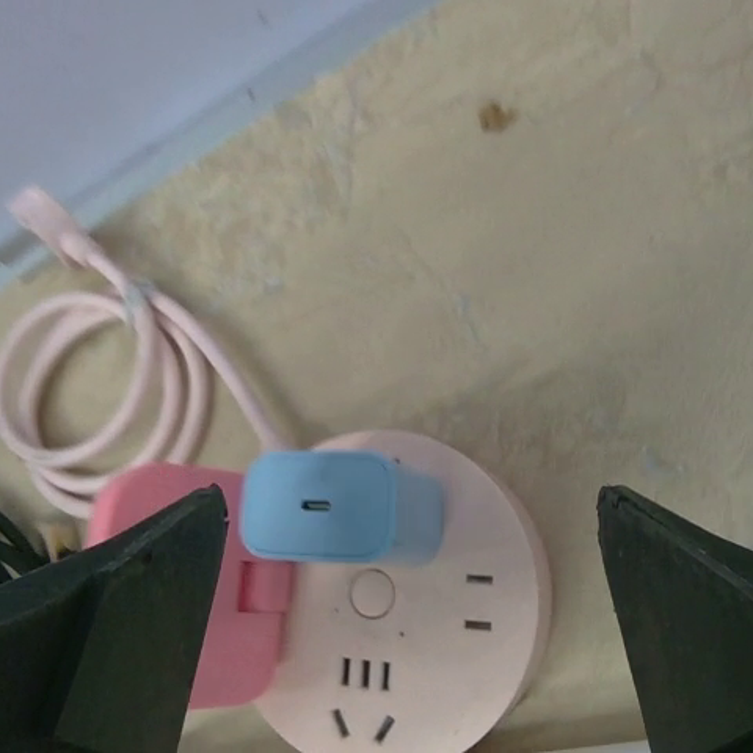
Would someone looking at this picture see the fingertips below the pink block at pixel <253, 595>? no
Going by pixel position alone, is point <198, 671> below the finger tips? yes
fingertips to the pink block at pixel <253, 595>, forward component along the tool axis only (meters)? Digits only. 0.008
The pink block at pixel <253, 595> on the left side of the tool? yes
